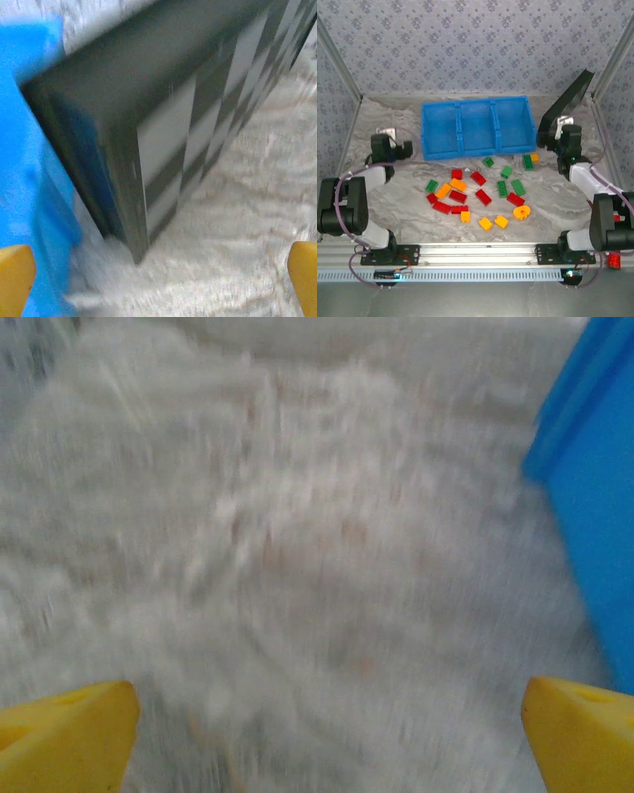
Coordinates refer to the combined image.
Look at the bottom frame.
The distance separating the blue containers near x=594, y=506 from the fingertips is 152 millimeters.
